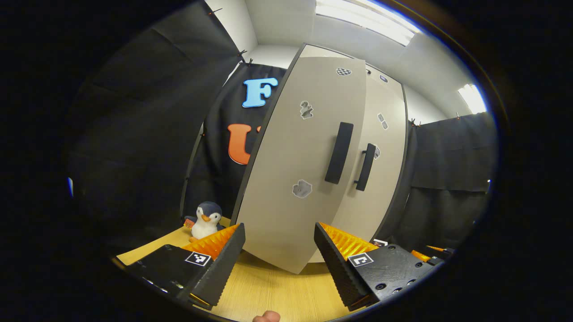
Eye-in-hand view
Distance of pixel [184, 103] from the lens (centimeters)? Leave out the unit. 70.4
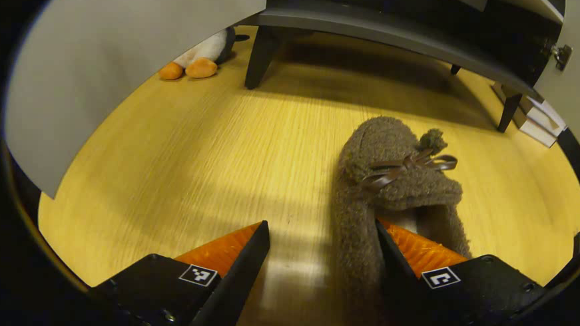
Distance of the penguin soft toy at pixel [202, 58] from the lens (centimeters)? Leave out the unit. 29.7
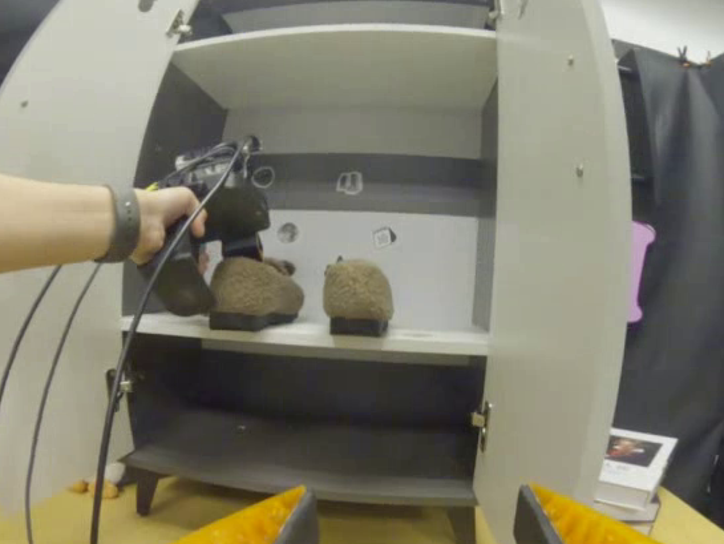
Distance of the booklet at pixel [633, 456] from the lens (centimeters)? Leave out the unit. 49.7
